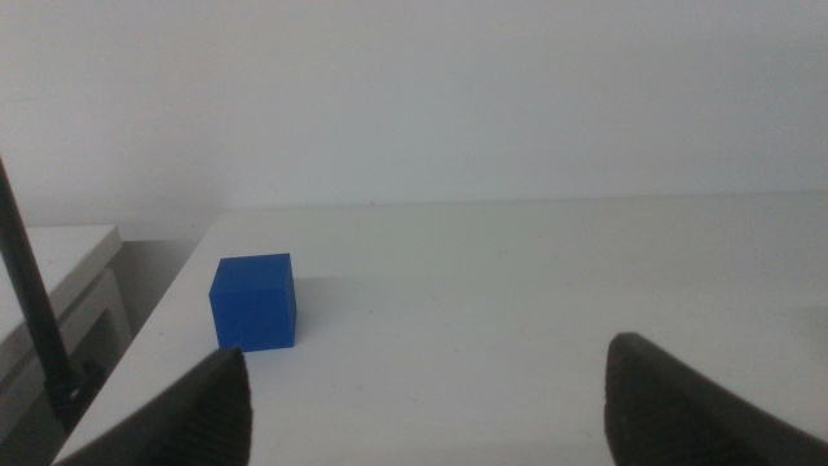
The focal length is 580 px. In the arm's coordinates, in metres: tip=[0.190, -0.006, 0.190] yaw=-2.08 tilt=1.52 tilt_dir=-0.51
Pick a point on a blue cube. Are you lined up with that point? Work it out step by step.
Blue cube: at (251, 291)
Going straight down, the gripper lands: below the image
Offset right in the image ≈ -0.117 m
Offset up in the image ≈ 0.249 m
Image right, in the arm's axes = (cos(yaw), sin(yaw)) = (cos(-2.08), sin(-2.08)) = (-0.487, -0.873)
Image up, in the arm's axes = (-sin(yaw), cos(yaw)) = (0.873, -0.487)
Move = offset right × image right + offset up × image up = -0.117 × (-0.487, -0.873) + 0.249 × (0.873, -0.487) = (0.274, -0.019) m
Target = tip + move = (0.190, -0.006) + (0.274, -0.019) = (0.464, -0.025) m
Length of the move = √(0.274² + (-0.019)²) = 0.275 m
Lined up (within 0.02 m)? 0.275 ≥ 0.02, so no
